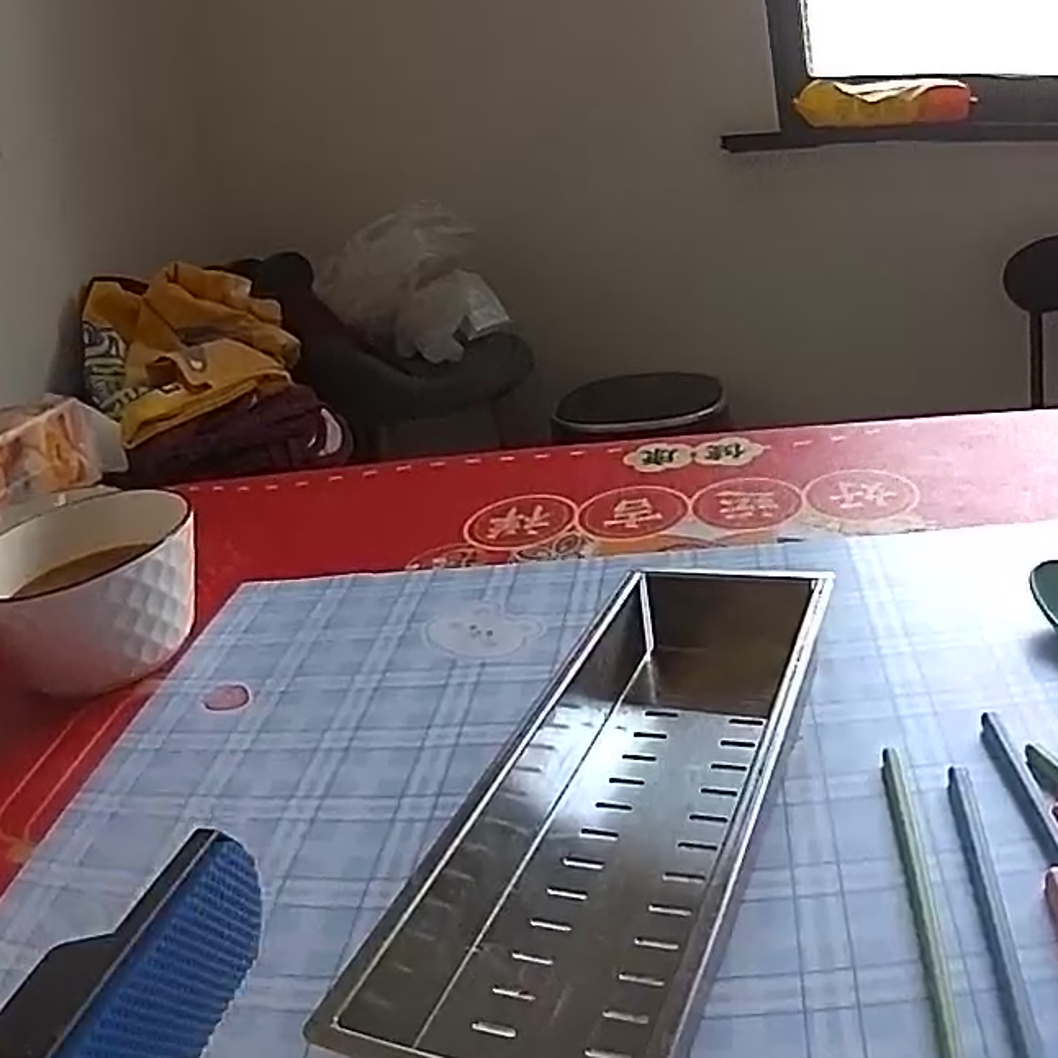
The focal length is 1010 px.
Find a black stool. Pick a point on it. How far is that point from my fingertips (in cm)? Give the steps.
Where the fingertips would meet: pixel (656, 806), depth ≈ 13.1 cm
Black stool: pixel (662, 403), depth ≈ 132.2 cm
Ahead = object depth − fingertip depth = 132.2 − 13.1 = 119.1 cm
Right of the fingertips ≈ 0.5 cm
Down from the fingertips ≈ -21.8 cm
Total distance = √(ahead² + right² + down²) = √(119.1² + 0.5² + (-21.8)²) = 121.1 cm
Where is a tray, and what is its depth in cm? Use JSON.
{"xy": [524, 994], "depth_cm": 29.2}
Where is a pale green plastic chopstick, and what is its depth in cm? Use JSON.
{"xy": [898, 780], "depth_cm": 36.7}
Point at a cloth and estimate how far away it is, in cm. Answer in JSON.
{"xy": [207, 343], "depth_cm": 99.7}
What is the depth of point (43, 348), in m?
0.955
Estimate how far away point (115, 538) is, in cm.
56.0
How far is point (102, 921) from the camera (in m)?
0.327
